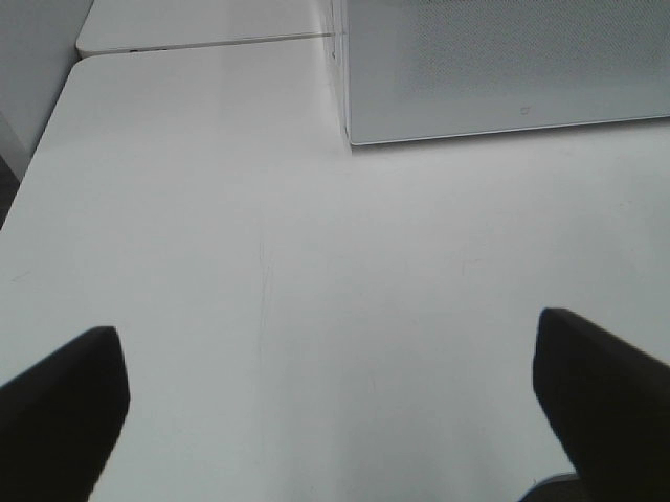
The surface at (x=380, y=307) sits 42 cm from the camera.
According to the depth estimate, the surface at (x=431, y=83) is 47 cm from the camera.
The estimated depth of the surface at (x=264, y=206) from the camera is 50 cm.
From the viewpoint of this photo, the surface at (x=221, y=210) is 50 cm away.
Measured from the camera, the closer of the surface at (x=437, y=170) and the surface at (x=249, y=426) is the surface at (x=249, y=426).
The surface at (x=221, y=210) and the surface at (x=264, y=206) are 4 cm apart.
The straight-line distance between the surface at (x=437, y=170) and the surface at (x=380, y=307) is 17 cm.
